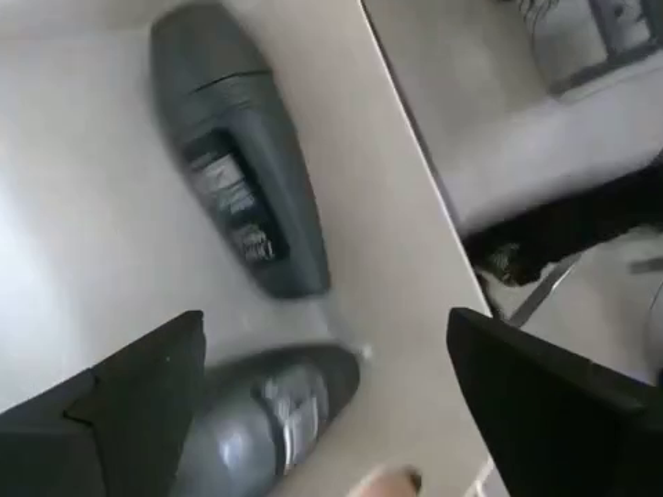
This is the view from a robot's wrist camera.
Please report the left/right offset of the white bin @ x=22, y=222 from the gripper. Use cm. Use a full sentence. The lateral shift required before the jaws line up with the white bin @ x=22, y=222 is 9.8 cm left.
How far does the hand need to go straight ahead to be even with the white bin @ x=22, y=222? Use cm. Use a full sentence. Along where the gripper points, the separation between its tips and the white bin @ x=22, y=222 is 4.3 cm.
